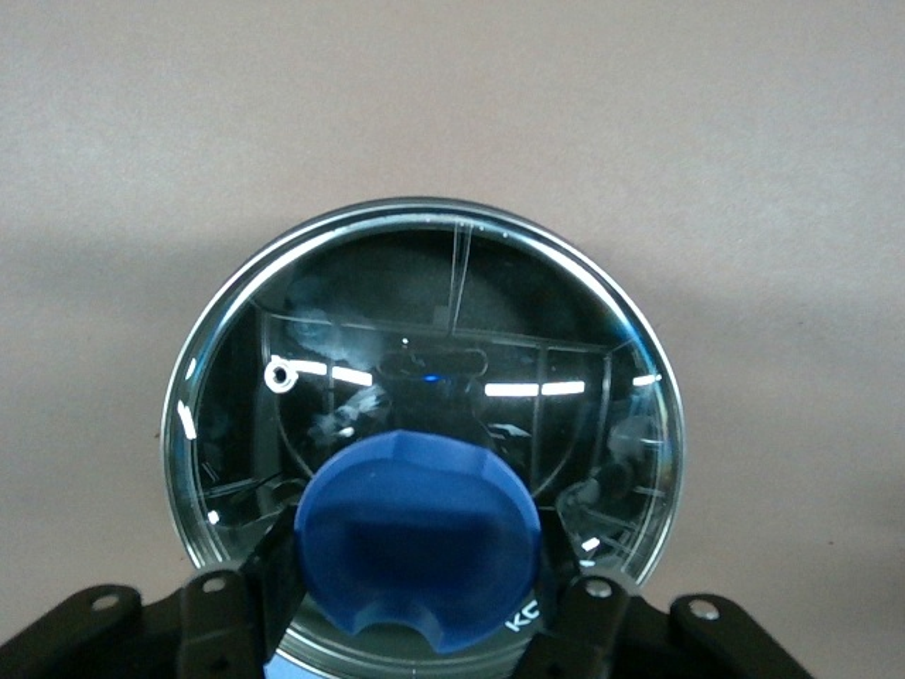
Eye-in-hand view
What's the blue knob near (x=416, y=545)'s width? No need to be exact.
Approx. 6cm.

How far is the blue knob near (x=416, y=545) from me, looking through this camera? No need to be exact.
Approx. 14cm.

